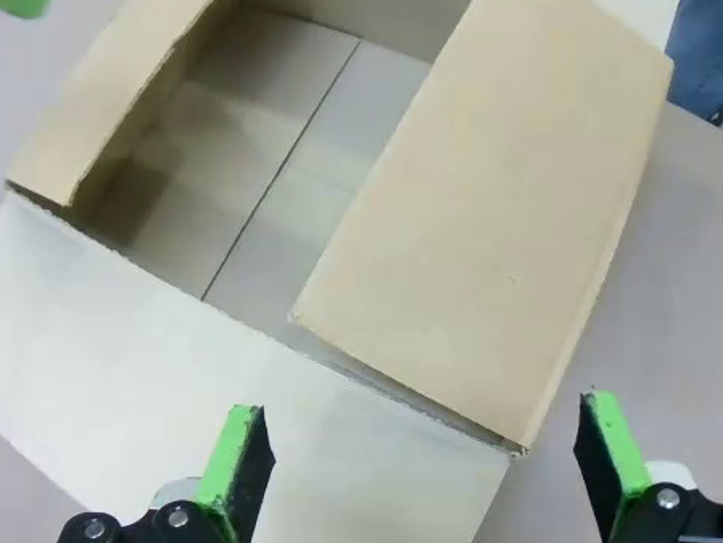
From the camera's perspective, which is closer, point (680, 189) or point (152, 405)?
point (152, 405)

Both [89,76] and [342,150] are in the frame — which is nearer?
[89,76]

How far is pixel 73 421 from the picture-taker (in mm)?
283

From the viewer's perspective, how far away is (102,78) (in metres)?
0.307

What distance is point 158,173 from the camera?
0.432 meters

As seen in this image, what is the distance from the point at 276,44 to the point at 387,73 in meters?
0.099

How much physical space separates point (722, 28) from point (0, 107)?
1.000 meters

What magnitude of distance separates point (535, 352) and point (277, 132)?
26.5 centimetres

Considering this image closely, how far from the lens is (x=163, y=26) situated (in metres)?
0.294

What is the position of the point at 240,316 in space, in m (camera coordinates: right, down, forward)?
(-0.082, 0.031, 0.391)

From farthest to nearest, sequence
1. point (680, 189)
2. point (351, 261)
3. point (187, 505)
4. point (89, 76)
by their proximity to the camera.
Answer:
point (680, 189), point (89, 76), point (351, 261), point (187, 505)

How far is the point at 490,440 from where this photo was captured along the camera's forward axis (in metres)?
0.257

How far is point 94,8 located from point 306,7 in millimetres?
240

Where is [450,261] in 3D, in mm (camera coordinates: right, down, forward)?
(39, -4, 257)

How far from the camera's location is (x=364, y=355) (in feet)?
0.804

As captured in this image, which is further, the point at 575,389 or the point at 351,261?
the point at 575,389

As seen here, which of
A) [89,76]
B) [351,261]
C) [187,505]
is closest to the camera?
[187,505]

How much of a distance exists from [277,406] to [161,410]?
0.061 meters

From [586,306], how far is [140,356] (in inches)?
8.87

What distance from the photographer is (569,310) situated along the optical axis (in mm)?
261

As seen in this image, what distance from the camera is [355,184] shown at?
16.16 inches

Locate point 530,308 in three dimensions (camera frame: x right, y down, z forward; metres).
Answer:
(0.077, 0.017, 0.259)

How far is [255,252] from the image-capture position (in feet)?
1.323
